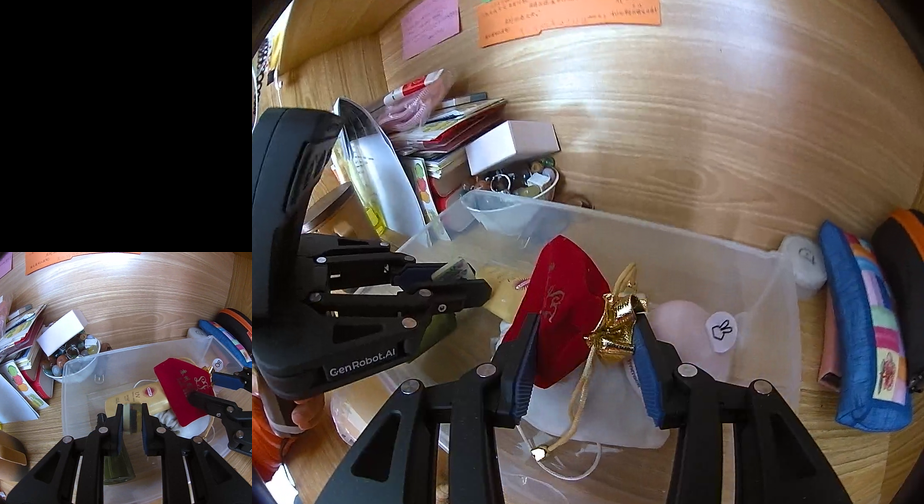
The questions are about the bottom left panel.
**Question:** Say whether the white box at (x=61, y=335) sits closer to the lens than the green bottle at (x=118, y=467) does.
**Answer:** No.

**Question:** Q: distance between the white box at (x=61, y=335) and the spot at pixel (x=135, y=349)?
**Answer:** They're about 10.5 centimetres apart.

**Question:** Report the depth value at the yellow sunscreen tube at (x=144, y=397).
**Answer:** Roughly 13.7 centimetres from the viewpoint.

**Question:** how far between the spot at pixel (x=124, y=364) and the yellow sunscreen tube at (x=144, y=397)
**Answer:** My estimate is 5.6 centimetres.

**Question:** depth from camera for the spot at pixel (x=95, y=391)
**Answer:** 19.2 centimetres or so.

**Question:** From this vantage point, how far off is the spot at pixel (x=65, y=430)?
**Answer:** Close to 8.3 centimetres.

